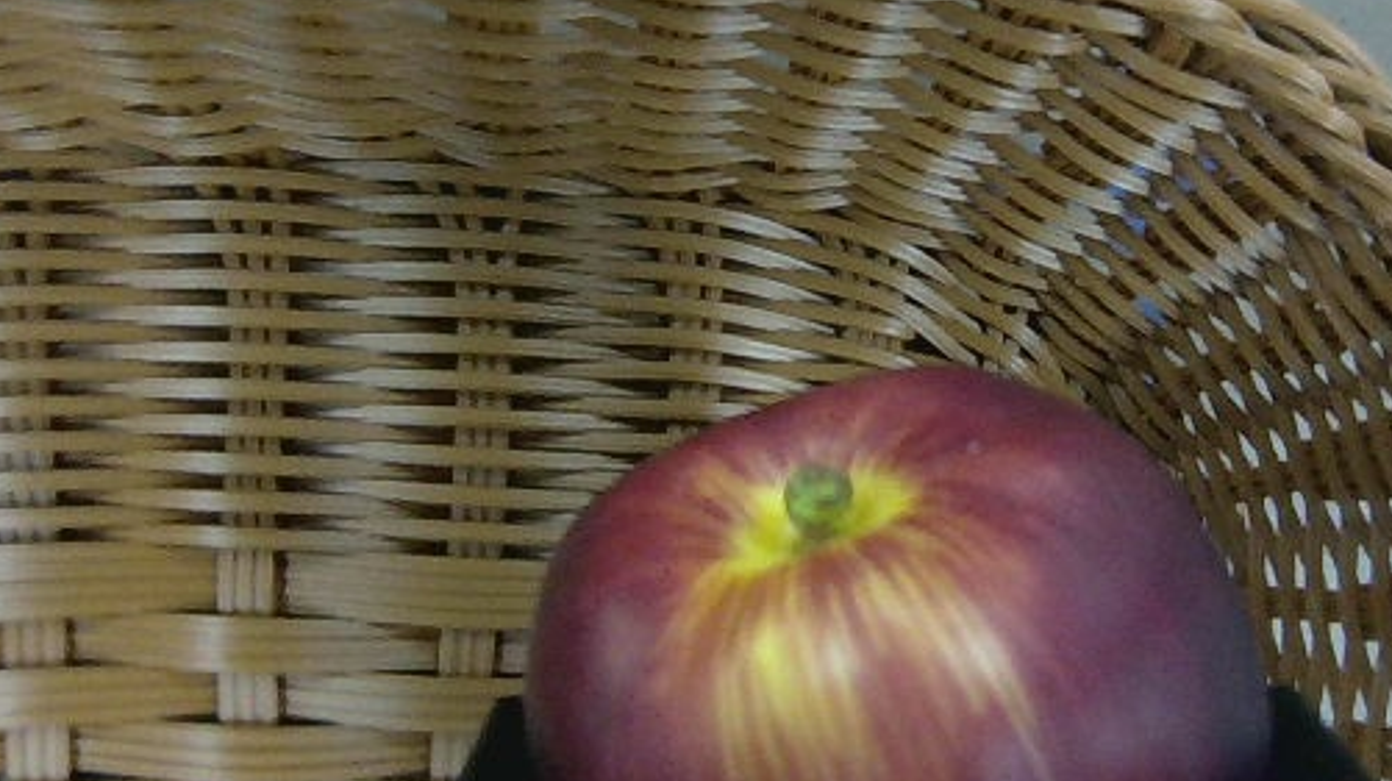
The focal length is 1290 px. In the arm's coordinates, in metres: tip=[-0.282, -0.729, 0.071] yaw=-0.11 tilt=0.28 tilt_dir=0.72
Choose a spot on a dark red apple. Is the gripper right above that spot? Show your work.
Dark red apple: pixel (901, 704)
Where the gripper would land: (890, 741)
Gap right in the image ≈ -0.010 m
Gap up in the image ≈ 0.014 m
Image right, in the arm's axes = (cos(yaw), sin(yaw)) = (cos(-0.11), sin(-0.11)) = (0.994, -0.110)
Image up, in the arm's axes = (-sin(yaw), cos(yaw)) = (0.110, 0.994)
Move = gap right × image right + gap up × image up = -0.010 × (0.994, -0.110) + 0.014 × (0.110, 0.994) = (-0.008, 0.015) m
Goal = tip + move = (-0.282, -0.729) + (-0.008, 0.015) = (-0.290, -0.714) m
Length of the move = √((-0.008)² + 0.015²) = 0.017 m
Lined up (within 0.02 m)? 0.017 < 0.02, so yes
